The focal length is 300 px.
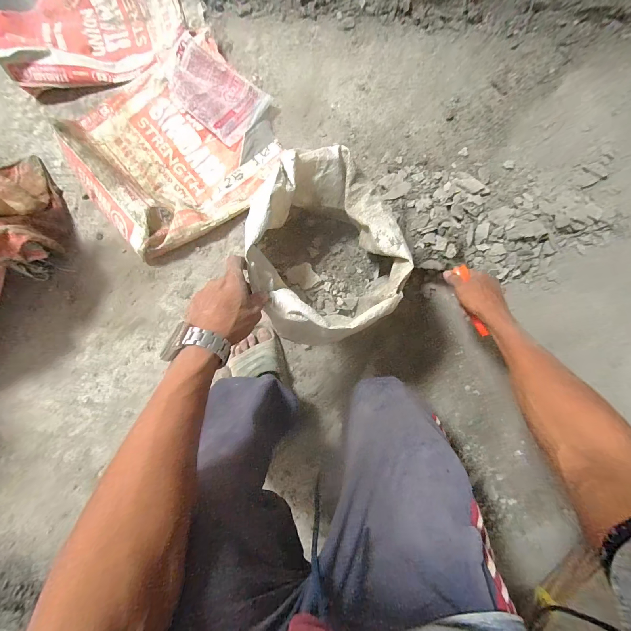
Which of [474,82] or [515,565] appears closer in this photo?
[515,565]

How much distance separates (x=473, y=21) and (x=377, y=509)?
1.061 meters

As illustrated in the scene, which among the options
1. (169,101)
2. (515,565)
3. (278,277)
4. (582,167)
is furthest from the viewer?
(169,101)

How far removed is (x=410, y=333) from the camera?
66.3 centimetres

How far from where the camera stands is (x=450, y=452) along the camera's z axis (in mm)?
431

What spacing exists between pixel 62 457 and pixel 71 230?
54.5cm

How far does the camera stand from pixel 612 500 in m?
0.258

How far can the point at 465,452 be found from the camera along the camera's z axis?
0.633m

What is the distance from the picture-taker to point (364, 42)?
2.447 ft

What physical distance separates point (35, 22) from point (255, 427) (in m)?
1.148

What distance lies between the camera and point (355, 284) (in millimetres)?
557

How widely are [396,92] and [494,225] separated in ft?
1.330

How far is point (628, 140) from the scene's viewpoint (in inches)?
27.03

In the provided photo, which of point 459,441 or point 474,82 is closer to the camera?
point 459,441

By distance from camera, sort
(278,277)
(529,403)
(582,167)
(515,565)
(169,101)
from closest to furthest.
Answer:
(529,403) → (278,277) → (515,565) → (582,167) → (169,101)

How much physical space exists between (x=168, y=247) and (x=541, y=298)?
989 millimetres

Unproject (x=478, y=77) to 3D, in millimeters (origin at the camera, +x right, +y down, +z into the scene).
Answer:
(392, -573, 720)

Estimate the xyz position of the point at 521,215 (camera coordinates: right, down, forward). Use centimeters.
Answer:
(44.0, -21.4, 63.9)

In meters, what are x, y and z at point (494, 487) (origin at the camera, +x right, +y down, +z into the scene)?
(0.372, 0.358, 0.624)

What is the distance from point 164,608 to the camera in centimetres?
19.5

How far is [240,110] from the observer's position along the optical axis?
28.20 inches

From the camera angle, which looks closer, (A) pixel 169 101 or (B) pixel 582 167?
(B) pixel 582 167

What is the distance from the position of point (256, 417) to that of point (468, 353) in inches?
19.08
